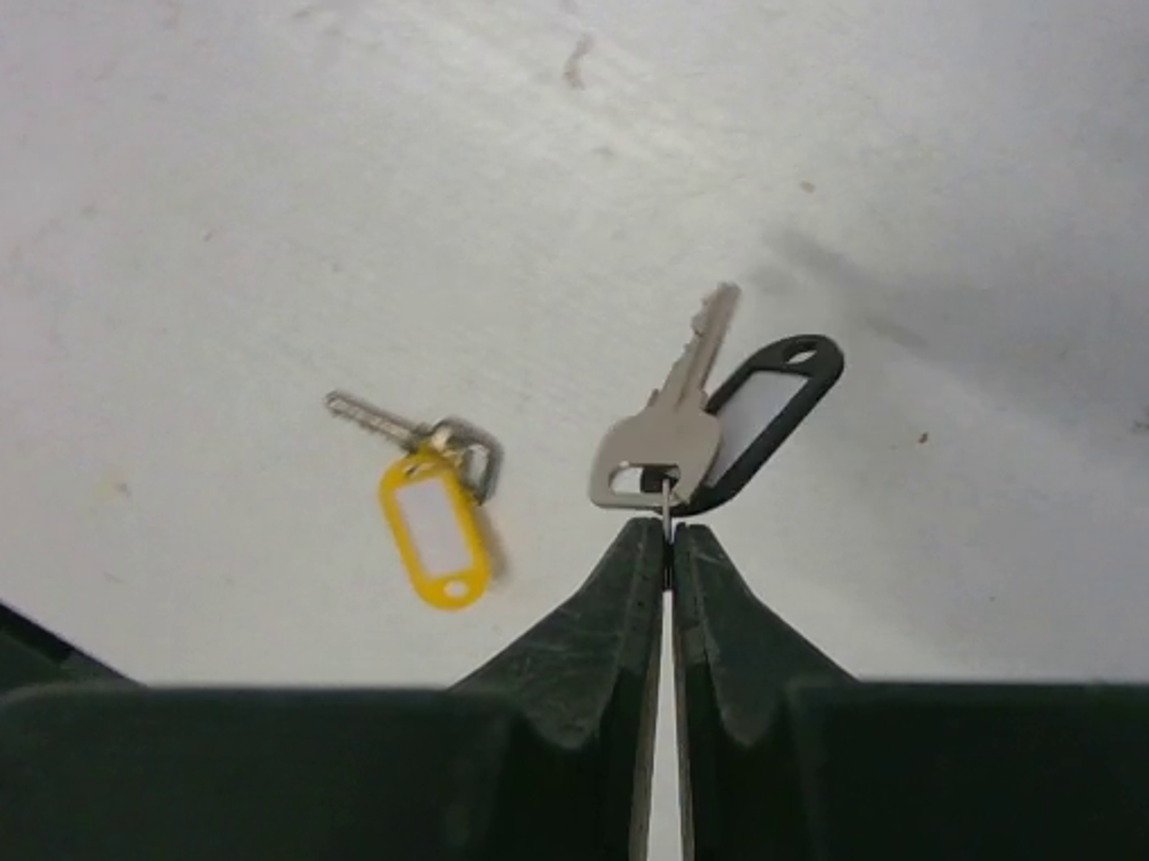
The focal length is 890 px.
[request] Need depth of the silver key at (672, 435) from the camera. Answer in centimeters. Number only.
[reply] 16
[request] need distance the yellow-tagged key at (421, 491) to the silver key at (672, 435)
Answer in centimeters. Number only.
[reply] 12
[request] What's the minimum gripper opening that fits around the yellow-tagged key at (421, 491)? Answer in centimeters. Number only.
[reply] 2
[request] Where along the depth axis is the yellow-tagged key at (421, 491), counting from the camera? Answer in centimeters. Number only.
[reply] 25
